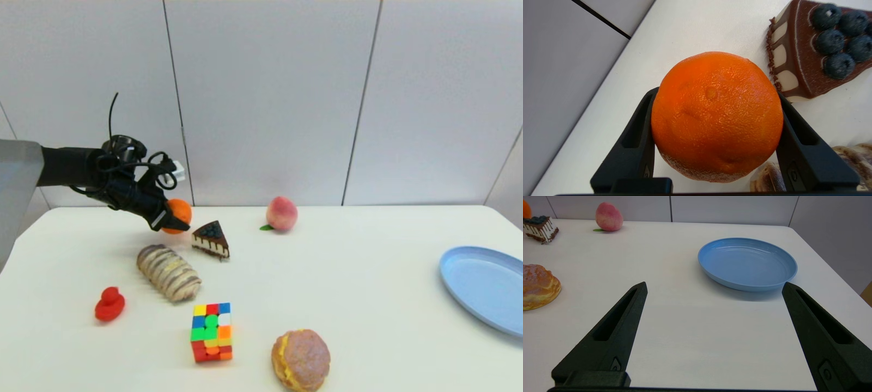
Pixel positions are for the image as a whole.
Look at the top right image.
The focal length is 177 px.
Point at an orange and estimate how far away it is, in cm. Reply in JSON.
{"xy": [716, 117], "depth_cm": 7.1}
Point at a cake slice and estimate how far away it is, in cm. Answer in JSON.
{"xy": [817, 51], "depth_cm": 11.5}
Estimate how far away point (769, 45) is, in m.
0.154
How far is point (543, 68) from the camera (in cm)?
12.7
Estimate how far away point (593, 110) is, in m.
0.187
